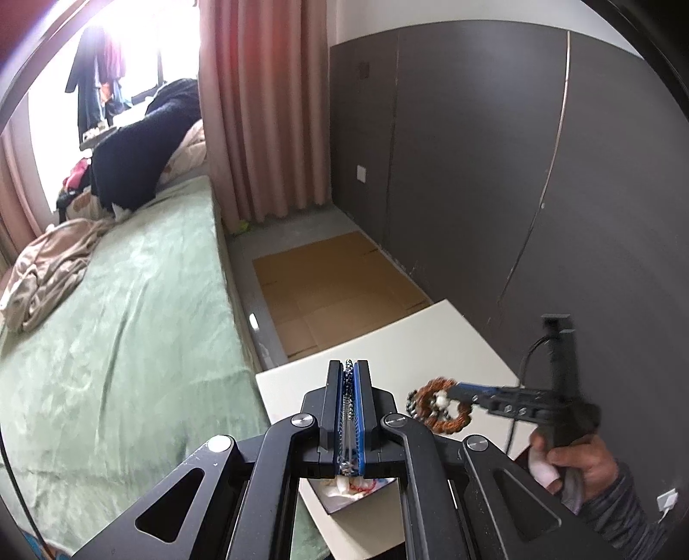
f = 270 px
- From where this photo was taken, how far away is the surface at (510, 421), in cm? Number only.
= 37.6
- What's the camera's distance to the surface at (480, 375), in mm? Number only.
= 450
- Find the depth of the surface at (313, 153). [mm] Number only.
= 1511
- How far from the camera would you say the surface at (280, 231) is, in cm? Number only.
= 164.0
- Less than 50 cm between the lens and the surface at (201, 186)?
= Nope
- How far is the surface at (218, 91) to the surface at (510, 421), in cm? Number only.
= 174.3
